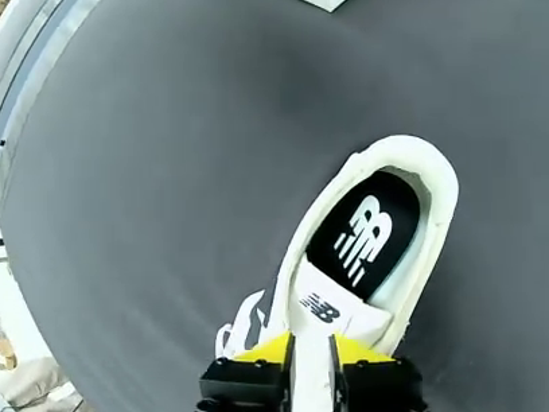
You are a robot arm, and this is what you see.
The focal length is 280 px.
[request] How far does the camera sit from the point at x=164, y=243? Give it in mm.
[reply] Approximately 272 mm
[request] Compute the depth of the point at x=78, y=234 in camera coordinates. Give it in mm.
[reply] Approximately 320 mm
[request] Roughly how far is the point at x=298, y=201 from the point at x=78, y=234 in the actual scene? Give it in mm.
[reply] Approximately 305 mm
[request] need distance the point at x=507, y=77 to the point at x=121, y=185
Give it in mm.
[reply] Approximately 429 mm
